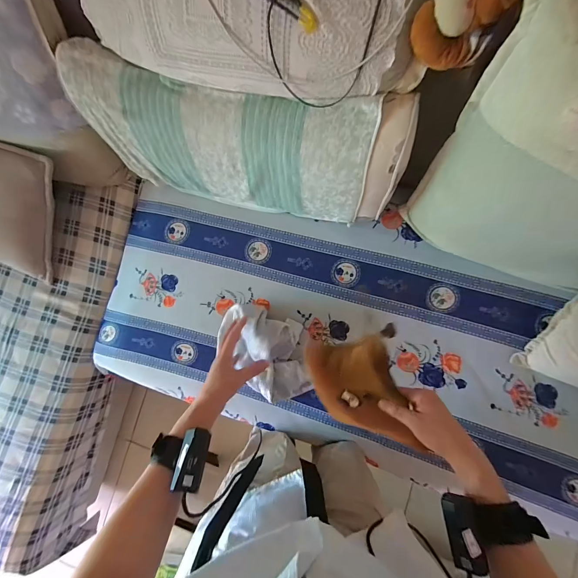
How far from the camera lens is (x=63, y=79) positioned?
0.711 metres

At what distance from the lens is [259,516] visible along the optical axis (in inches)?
16.84

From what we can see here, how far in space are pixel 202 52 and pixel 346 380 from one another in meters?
0.658

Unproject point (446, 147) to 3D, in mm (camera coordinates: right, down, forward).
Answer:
(332, -298, 641)

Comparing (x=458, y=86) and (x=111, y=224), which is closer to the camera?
(x=458, y=86)

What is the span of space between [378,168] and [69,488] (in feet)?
4.781

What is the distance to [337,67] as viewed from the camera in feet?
1.766

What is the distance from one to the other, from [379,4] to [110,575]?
822 millimetres

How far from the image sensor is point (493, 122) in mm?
514

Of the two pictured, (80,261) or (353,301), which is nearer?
(353,301)

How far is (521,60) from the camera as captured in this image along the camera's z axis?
438 millimetres

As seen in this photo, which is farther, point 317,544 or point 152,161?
point 152,161

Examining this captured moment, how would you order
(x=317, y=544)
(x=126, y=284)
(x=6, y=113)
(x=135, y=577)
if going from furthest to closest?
1. (x=126, y=284)
2. (x=6, y=113)
3. (x=135, y=577)
4. (x=317, y=544)

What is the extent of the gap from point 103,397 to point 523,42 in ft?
4.780

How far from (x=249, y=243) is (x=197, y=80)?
439mm

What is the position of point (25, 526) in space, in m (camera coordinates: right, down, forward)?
(-0.876, 0.789, 1.002)

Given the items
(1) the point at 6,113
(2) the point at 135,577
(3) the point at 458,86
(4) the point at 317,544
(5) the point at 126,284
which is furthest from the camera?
(5) the point at 126,284

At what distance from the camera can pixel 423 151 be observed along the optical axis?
31.45 inches

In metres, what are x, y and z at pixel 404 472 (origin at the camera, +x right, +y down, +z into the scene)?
(0.426, 0.675, 1.114)

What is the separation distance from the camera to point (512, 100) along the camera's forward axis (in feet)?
1.536

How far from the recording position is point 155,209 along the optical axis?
102.6 cm

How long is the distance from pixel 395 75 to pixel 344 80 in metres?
0.090

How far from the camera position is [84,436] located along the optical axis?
3.563 feet
